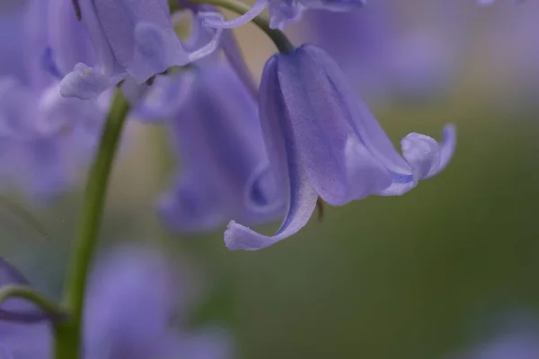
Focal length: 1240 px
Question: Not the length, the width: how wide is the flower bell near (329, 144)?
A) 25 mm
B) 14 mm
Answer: B) 14 mm

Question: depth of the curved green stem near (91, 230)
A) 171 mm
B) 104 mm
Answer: B) 104 mm

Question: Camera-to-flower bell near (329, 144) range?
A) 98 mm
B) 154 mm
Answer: A) 98 mm

